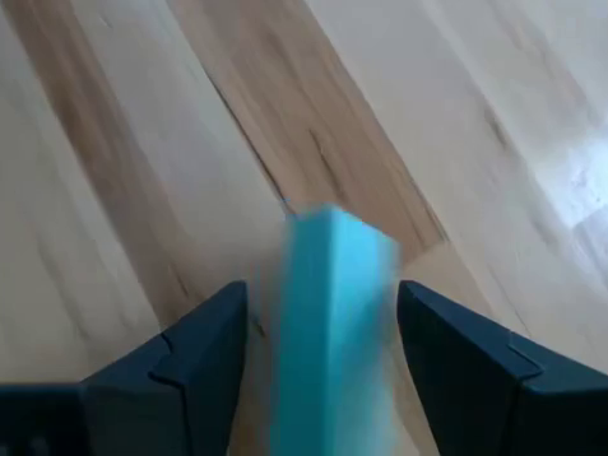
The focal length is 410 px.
How far away from the fingertips is the teal block at pixel 333,315? Reply in plain English. approx 0.5 inches
